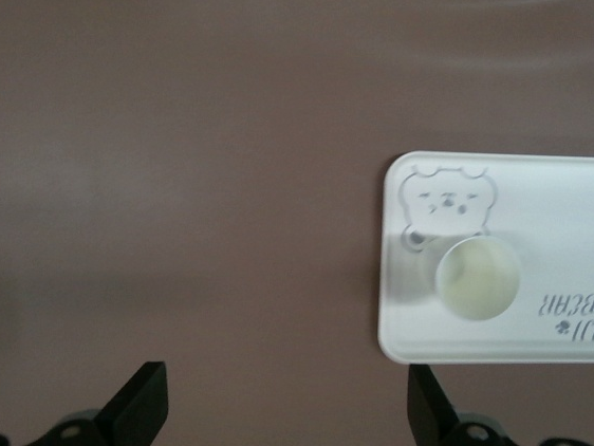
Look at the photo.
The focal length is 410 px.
Input: Distance of the tray @ 585,199 from the lens, in centimetres? A rough figure will do. Say it as you would aloud.
Output: forty-two centimetres
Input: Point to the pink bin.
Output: not in view
Input: Could you tell me how far apart the surface at 433,125 and the surface at 360,265 really are, in centimetres? A rough figure will do. Say it as you would aloud.
Output: sixteen centimetres
